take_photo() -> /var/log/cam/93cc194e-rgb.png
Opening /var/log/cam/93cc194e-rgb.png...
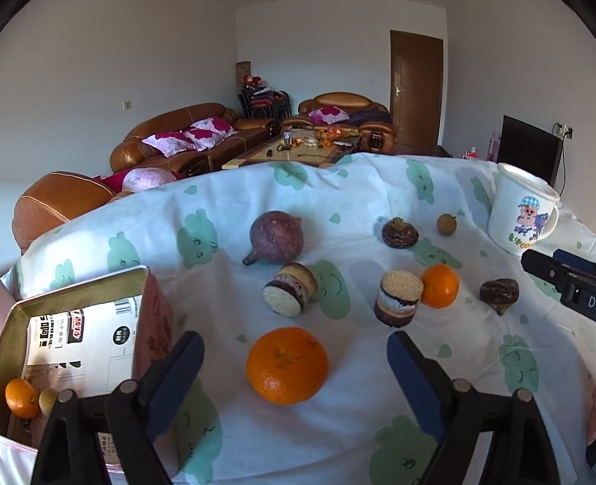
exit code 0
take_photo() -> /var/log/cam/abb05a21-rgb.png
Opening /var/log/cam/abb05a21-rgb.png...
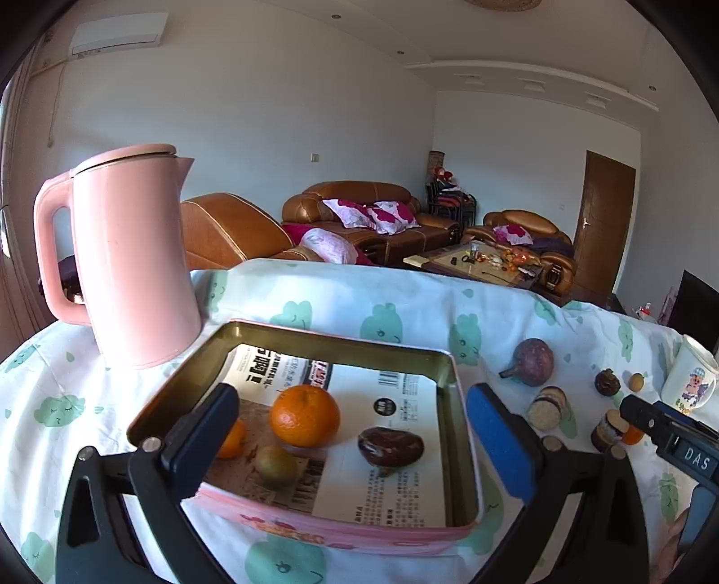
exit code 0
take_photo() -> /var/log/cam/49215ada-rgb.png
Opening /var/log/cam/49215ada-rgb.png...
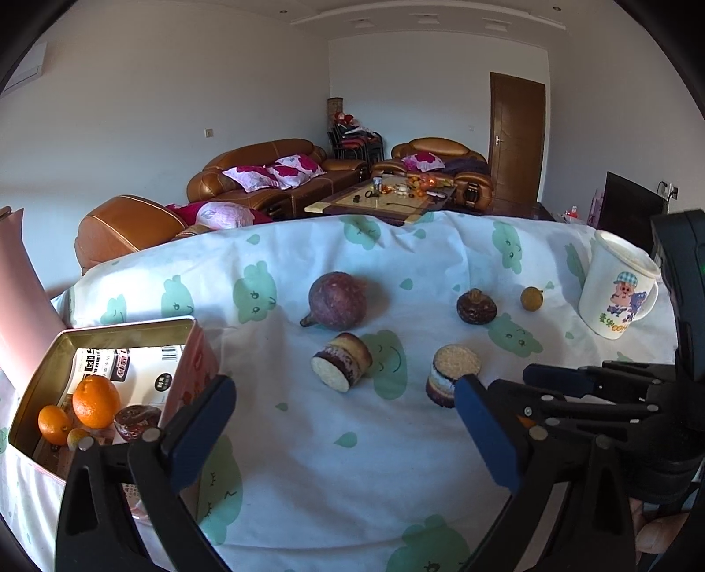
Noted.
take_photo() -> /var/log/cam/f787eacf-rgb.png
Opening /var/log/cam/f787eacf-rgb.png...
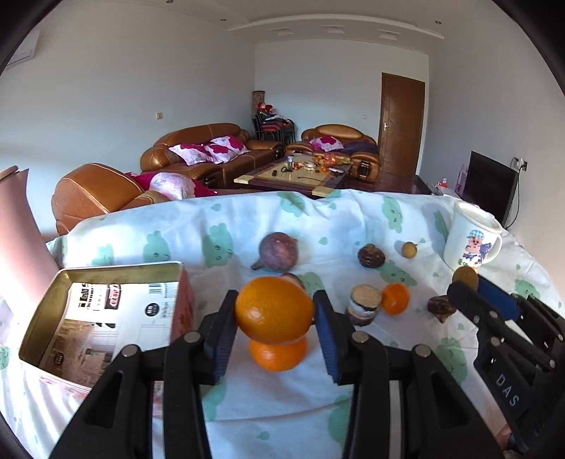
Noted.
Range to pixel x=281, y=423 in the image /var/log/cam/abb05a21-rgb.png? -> Around 6.3 in.
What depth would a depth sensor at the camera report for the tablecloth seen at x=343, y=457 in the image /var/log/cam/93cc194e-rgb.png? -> Around 3.8 in.
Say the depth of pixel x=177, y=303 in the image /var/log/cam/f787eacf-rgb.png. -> Around 6.6 in.
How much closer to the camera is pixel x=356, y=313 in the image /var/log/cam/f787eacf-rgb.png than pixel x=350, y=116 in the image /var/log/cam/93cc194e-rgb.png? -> 117.2 in.
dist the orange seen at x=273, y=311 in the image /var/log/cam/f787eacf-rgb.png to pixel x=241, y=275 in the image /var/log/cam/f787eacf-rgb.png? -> Around 6.9 in.
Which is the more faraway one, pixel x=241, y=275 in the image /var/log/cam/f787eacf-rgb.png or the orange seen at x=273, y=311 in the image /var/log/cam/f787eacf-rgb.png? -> Pixel x=241, y=275 in the image /var/log/cam/f787eacf-rgb.png.
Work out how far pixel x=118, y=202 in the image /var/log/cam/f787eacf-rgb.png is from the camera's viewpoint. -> Around 33.7 in.
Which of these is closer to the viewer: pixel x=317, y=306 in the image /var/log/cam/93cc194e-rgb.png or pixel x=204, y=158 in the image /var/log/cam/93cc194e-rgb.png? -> Pixel x=317, y=306 in the image /var/log/cam/93cc194e-rgb.png.
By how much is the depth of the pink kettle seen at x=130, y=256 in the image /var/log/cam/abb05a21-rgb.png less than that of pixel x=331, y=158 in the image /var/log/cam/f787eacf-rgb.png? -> 72.5 in.
